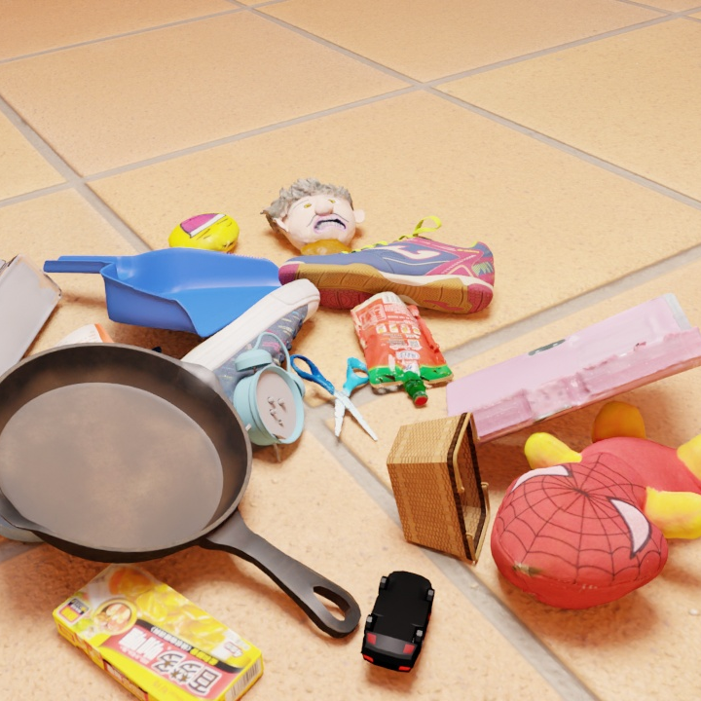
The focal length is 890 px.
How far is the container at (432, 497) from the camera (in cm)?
72.7
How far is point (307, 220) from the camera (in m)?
1.10
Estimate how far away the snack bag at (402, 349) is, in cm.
93.5
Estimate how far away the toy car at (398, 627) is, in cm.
66.2
